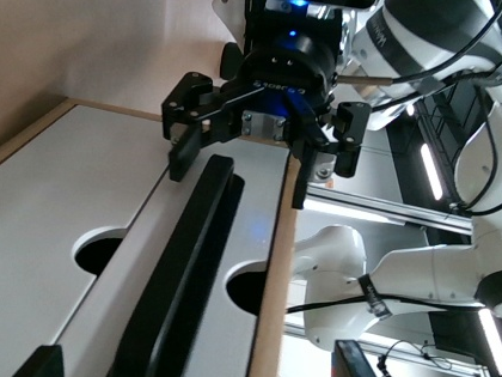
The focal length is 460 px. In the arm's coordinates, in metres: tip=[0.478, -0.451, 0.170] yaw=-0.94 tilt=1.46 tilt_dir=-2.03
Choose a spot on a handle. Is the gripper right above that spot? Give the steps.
Handle: at (173, 303)
Going straight down, the gripper lands at: (152, 340)
Offset right in the image ≈ 0.015 m
Offset up in the image ≈ -0.012 m (as if seen from straight overhead; perspective puts the point's pixel above the landing spot)
Image right, in the arm's axes = (cos(yaw), sin(yaw)) = (cos(-0.94), sin(-0.94)) = (0.590, -0.808)
Image up, in the arm's axes = (-sin(yaw), cos(yaw)) = (0.808, 0.590)
Move = offset right × image right + offset up × image up = 0.015 × (0.590, -0.808) + (-0.012) × (0.808, 0.590) = (-0.001, -0.019) m
Target = tip + move = (0.478, -0.451) + (-0.001, -0.019) = (0.477, -0.470) m
Distance to move = √((-0.001)² + (-0.019)²) = 0.019 m
Lined up (within 0.02 m)? 0.019 < 0.02, so yes
